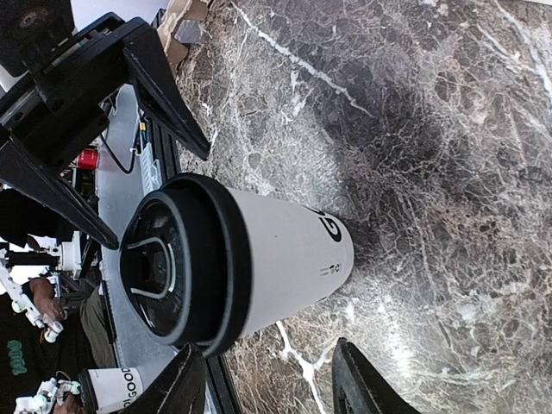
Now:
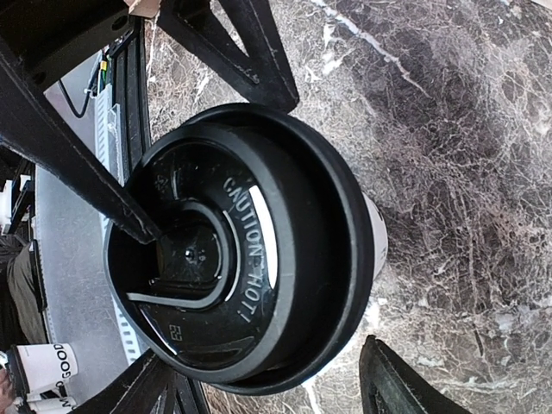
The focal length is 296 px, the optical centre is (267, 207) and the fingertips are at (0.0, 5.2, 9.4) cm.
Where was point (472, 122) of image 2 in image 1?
[410, 130]
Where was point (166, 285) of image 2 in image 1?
[151, 285]
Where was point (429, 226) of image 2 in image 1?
[384, 230]
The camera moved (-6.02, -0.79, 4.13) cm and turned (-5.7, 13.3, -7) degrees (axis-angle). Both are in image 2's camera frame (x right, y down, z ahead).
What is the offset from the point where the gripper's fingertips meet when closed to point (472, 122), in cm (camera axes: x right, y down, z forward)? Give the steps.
Same point in image 1: (410, 130)
Lens distortion: too large to triangulate
Estimated depth: about 13.4 cm
Right of the camera: about 11.5 cm
Down from the camera: about -4.7 cm
From the fingertips = (right, down, depth) - fingertips = (11.5, -4.7, 13.4) - (0.0, 5.2, 9.4) = (11.5, -9.9, 4.0) cm
Would the fingertips close on that exact spot? no
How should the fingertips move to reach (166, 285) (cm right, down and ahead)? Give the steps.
Same point in image 1: (151, 285)
Lens distortion: too large to triangulate
Estimated depth: about 8.1 cm
Right of the camera: about -3.0 cm
Down from the camera: about 2.3 cm
From the fingertips = (right, down, depth) - fingertips = (-3.0, 2.3, 8.1) - (0.0, 5.2, 9.4) = (-3.0, -2.9, -1.3) cm
Would the fingertips close on that exact spot? no
